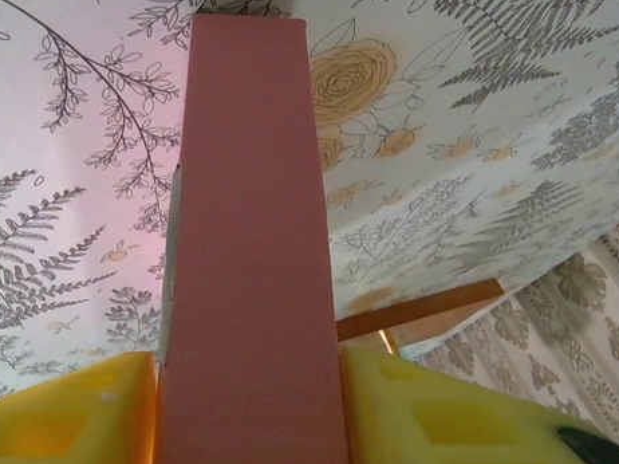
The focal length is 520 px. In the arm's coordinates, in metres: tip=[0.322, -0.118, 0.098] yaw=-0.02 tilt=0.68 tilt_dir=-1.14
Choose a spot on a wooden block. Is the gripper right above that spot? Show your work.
Wooden block: pixel (249, 431)
Spot straight below the gripper: (130, 52)
Offset right in the picture: about -0.002 m
Offset up in the picture: about 0.016 m, ignoring height (the point only appears below the landing spot because of the viewpoint)
Picture right, in the arm's axes = (cos(yaw), sin(yaw)) = (cos(-0.02), sin(-0.02)) = (1.000, -0.020)
Picture up, in the arm's axes = (-sin(yaw), cos(yaw)) = (0.020, 1.000)
Move = offset right * picture right + offset up * picture up = -0.002 * (1.000, -0.020) + 0.016 * (0.020, 1.000) = (-0.002, 0.016) m
Goal = tip + move = (0.322, -0.118) + (-0.002, 0.016) = (0.320, -0.102) m
Distance to move = sqrt((-0.002)^2 + 0.016^2) = 0.016 m
Lined up (within 0.02 m)? 0.016 < 0.02, so yes
